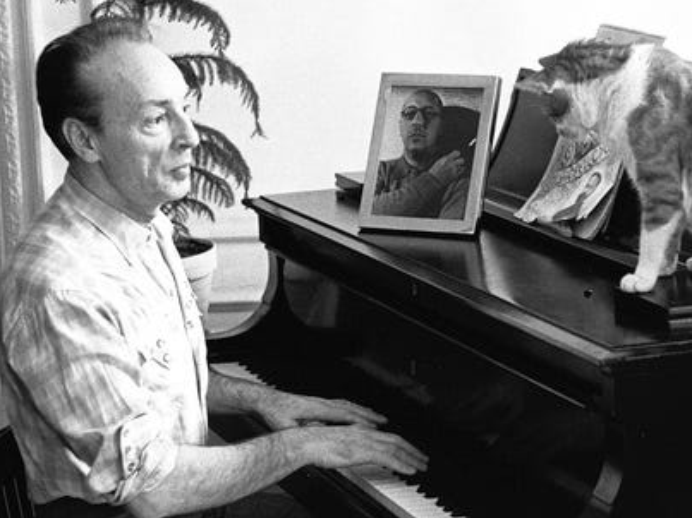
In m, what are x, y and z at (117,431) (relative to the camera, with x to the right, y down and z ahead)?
(-0.31, 0.23, 2.22)

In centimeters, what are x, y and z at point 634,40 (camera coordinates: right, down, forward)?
(43, -33, 239)

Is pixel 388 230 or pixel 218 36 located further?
pixel 218 36

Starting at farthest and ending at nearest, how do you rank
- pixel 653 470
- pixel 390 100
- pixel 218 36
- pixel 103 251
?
pixel 218 36 > pixel 390 100 > pixel 103 251 > pixel 653 470

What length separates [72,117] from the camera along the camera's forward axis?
93.5 inches

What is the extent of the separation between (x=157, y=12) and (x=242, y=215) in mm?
527

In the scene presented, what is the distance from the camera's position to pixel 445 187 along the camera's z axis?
106 inches

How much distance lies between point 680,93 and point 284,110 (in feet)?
5.98

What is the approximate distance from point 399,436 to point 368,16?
1625mm

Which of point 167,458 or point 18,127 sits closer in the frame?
point 167,458

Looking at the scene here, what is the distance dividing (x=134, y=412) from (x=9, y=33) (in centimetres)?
170

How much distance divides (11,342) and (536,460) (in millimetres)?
743

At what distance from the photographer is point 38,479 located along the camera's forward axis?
2337 mm

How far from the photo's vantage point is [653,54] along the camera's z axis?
2.18m

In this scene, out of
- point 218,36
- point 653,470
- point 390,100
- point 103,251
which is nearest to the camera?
point 653,470

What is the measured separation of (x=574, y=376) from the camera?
2.04m

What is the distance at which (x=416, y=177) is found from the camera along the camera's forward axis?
273 centimetres

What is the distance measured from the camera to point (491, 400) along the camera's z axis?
7.51 ft

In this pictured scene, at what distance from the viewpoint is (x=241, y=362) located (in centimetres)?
300

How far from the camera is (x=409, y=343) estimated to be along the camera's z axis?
8.34ft

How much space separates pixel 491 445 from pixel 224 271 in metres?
1.76

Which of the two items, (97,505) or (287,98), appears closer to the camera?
(97,505)

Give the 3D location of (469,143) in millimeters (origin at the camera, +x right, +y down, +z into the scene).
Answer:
(204, -191, 2669)
